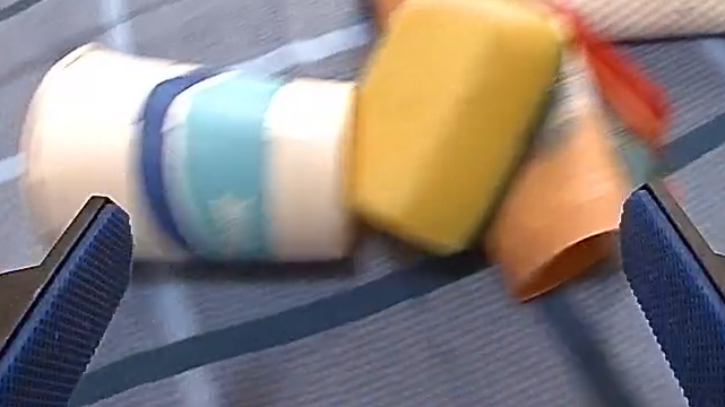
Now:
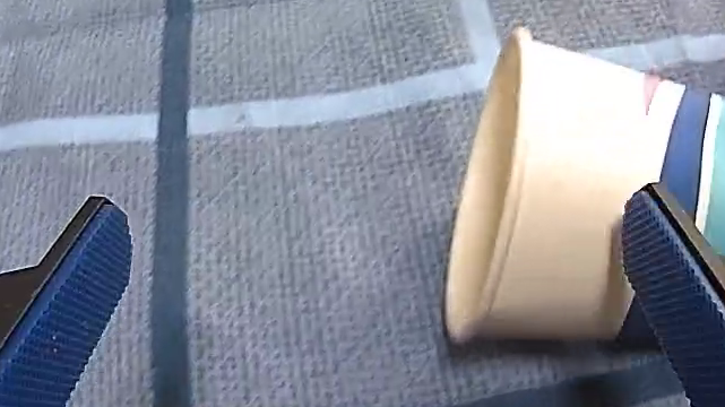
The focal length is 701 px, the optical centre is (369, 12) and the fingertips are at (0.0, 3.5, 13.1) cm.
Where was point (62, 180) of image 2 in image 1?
out of view
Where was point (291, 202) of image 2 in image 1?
[0, 238]
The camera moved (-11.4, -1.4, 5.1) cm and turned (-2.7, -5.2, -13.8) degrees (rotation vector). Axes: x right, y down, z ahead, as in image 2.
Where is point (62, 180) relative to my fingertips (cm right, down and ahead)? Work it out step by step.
Match in image 1: out of view, so can't triangulate
Estimated depth ~ 20.2 cm
Right of the camera ~ -9.7 cm
Down from the camera ~ 5.3 cm
From the fingertips = (right, down, depth) - fingertips = (-9.7, 5.3, 20.2) - (0.0, 3.5, 13.1) = (-9.7, 1.8, 7.1) cm
Between the fingers? no
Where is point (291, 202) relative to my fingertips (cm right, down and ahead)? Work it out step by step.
Match in image 1: (0, 238)
Lens distortion: too large to triangulate
Estimated depth ~ 19.4 cm
Right of the camera = (x - centre x) * depth / focal length = (291 - 369) * 19.4 / 701 = -2.2 cm
Down from the camera = (y - centre y) * depth / focal length = (202 - 12) * 19.4 / 701 = 5.3 cm
From the fingertips = (right, down, depth) - fingertips = (-2.2, 5.3, 19.4) - (0.0, 3.5, 13.1) = (-2.2, 1.8, 6.3) cm
Between the fingers? no
